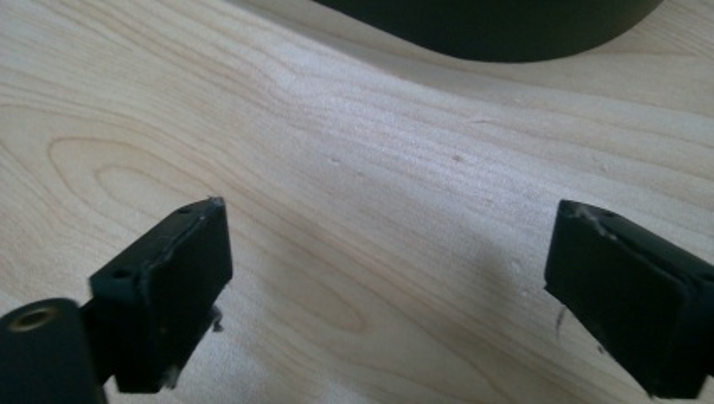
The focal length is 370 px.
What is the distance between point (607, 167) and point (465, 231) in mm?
52

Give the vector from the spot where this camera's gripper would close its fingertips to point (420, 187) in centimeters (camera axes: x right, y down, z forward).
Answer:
(1.2, -1.1, 0.8)

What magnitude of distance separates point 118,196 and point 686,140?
191 millimetres

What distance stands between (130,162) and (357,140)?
7.9 centimetres

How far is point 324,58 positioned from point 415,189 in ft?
0.191

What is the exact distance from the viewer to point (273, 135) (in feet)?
0.413

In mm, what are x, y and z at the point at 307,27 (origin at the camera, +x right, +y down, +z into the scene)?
(-18, -65, 135)

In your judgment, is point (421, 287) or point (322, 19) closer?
point (421, 287)

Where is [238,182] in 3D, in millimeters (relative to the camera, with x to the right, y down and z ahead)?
(-39, -6, 122)

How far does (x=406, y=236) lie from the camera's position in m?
0.116

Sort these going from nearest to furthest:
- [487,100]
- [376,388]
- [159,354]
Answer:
[159,354] < [376,388] < [487,100]

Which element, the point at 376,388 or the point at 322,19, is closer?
the point at 376,388

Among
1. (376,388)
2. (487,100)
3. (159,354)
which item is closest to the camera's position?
(159,354)

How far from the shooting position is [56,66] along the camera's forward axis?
135 millimetres

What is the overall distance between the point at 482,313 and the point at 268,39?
0.394 feet

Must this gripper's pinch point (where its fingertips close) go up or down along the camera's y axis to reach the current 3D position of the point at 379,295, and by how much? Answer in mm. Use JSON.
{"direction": "down", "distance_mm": 22}

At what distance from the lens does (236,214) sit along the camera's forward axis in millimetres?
120

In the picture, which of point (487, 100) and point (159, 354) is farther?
point (487, 100)

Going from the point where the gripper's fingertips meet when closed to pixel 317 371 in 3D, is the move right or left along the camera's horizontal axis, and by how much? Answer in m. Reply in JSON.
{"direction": "left", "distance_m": 0.020}

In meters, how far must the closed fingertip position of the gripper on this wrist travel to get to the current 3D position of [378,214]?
0.007

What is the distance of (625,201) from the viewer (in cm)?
11.7

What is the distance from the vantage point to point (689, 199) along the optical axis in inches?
4.58

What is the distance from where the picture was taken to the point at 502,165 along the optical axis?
121 millimetres

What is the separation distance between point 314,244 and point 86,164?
8.5cm

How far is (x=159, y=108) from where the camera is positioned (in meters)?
0.130

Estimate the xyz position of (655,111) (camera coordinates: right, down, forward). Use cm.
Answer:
(10.2, -3.1, 12.3)

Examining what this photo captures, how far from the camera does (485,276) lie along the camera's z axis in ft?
0.370
